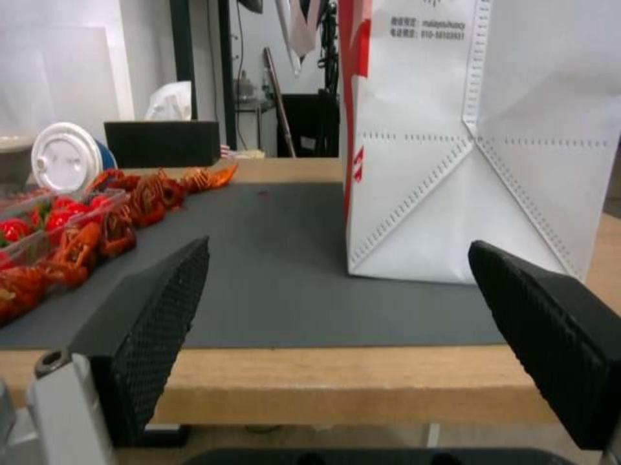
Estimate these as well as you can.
The photo places the surface at (114, 302) at a depth of 81 mm.
The surface at (162, 146) sits 705 mm from the camera.
The extra depth of the surface at (206, 98) over the surface at (463, 383) is 1044 mm.
In terms of distance to the camera, between the surface at (33, 212) and the surface at (278, 68) the larger belongs to the surface at (278, 68).
Measured from the camera, the surface at (475, 40) is 233 mm away.
A straight line from the surface at (206, 98) to the surface at (278, 68) would be 1592 mm long.
